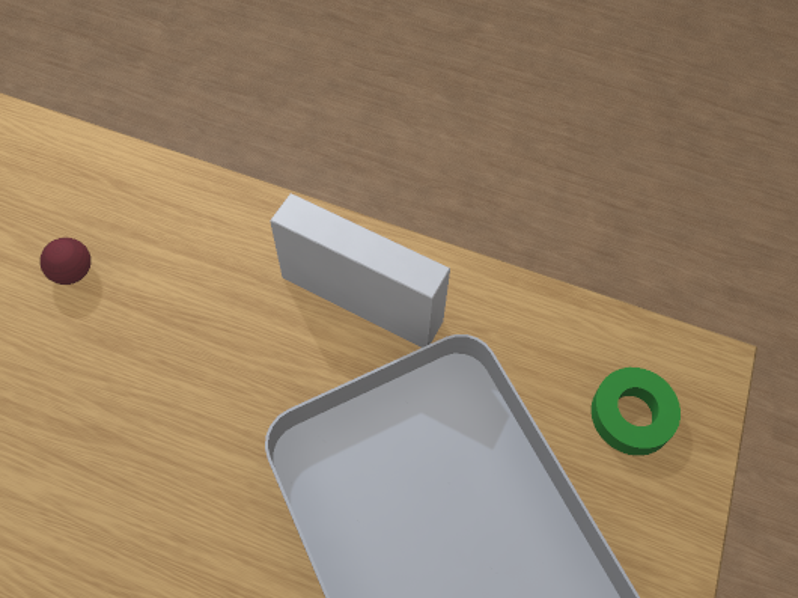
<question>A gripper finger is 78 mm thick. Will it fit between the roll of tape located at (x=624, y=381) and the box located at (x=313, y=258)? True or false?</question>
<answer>true</answer>
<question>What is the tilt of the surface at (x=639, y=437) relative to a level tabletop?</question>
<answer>0°</answer>
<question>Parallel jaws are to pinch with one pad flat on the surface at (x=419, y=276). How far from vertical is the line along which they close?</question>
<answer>0°</answer>
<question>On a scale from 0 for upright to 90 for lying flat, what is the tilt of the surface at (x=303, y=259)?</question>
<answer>0°</answer>
